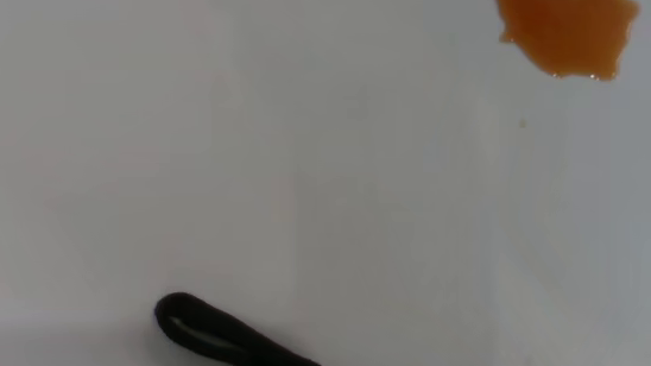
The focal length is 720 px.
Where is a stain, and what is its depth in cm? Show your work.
Pixel: (573, 35)
Edges: (501, 37), (627, 37)
Size in the image = 627 - 501 = 126 px
Physical size: about 4.3 cm
Depth = focal length * physical size / size in the image = 720 * 4.3 / 126 = 24.6 cm
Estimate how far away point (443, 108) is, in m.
0.233
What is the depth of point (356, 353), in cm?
20.9
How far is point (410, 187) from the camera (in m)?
0.225
